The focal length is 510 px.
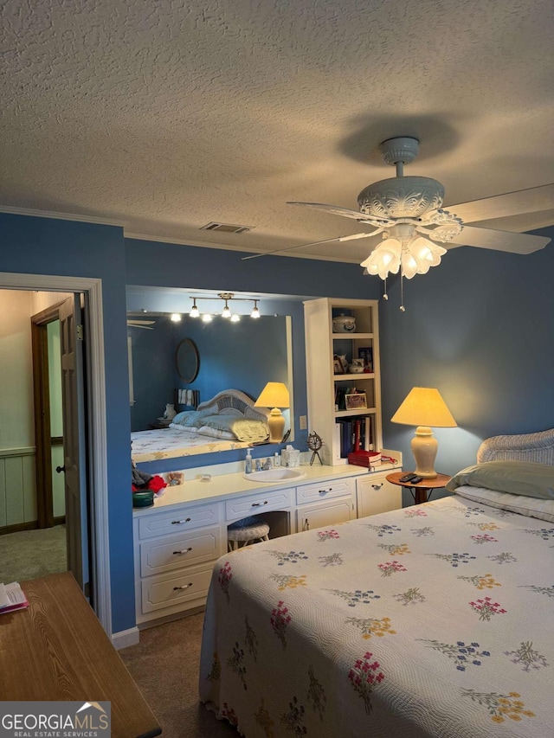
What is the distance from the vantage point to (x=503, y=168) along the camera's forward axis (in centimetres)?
234

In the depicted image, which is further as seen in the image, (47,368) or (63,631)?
(47,368)

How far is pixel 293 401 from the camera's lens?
4.22 metres

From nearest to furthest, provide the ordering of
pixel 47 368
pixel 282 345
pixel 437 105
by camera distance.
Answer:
pixel 437 105 < pixel 282 345 < pixel 47 368

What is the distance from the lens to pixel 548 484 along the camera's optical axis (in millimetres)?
2807

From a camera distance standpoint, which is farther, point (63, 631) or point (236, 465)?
point (236, 465)

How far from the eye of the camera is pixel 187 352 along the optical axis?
3764 mm

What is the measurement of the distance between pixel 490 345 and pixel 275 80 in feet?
8.67

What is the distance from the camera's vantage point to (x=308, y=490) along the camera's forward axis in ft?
12.1

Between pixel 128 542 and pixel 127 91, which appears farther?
pixel 128 542

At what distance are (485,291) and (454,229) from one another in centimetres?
182

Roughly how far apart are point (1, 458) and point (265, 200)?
3.74 metres

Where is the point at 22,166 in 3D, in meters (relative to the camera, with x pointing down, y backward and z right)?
(-0.84, -2.12, -1.05)

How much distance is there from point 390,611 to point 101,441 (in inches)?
71.2

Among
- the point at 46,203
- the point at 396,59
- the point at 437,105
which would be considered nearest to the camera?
the point at 396,59

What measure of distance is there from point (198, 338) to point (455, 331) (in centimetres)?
192

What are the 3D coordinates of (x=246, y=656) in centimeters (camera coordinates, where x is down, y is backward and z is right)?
(116, -208, -12)

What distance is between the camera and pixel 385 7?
4.10 ft

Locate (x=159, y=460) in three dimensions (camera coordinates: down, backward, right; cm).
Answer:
(63, -355, -81)

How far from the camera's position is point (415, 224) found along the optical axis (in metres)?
2.01

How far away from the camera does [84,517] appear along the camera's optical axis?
115 inches

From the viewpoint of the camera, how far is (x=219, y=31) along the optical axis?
1.31 m

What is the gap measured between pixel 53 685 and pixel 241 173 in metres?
2.00
